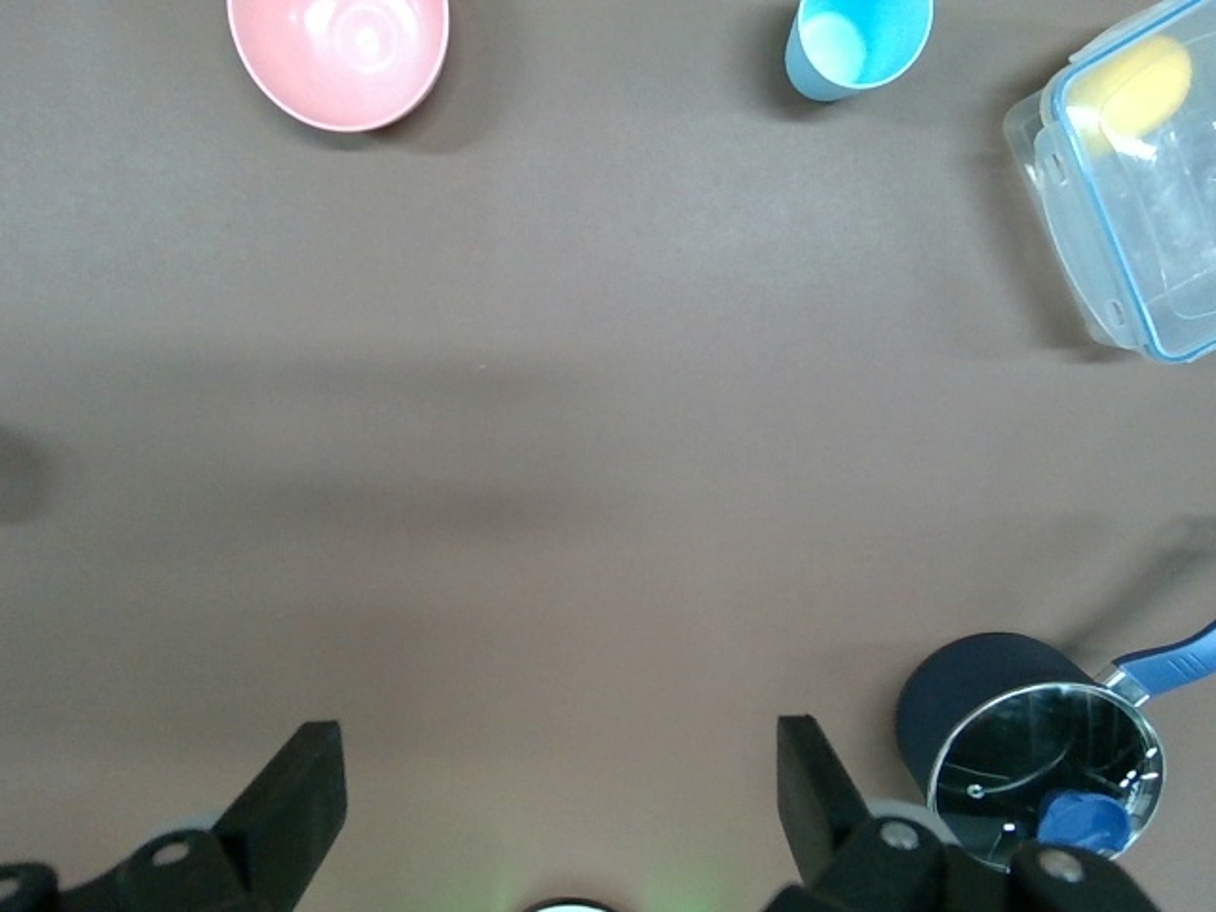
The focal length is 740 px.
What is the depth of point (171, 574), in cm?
59.1
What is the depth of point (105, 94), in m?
0.50
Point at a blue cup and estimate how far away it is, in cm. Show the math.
Location: (850, 46)
Opposite edges: (787, 51), (920, 51)
Size in the image = 920 − 787 = 133 px
Physical size ≈ 7.9 cm
Depth = focal length × physical size / size in the image = 740 × 7.9 / 133 = 44.0 cm
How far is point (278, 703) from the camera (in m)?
0.62
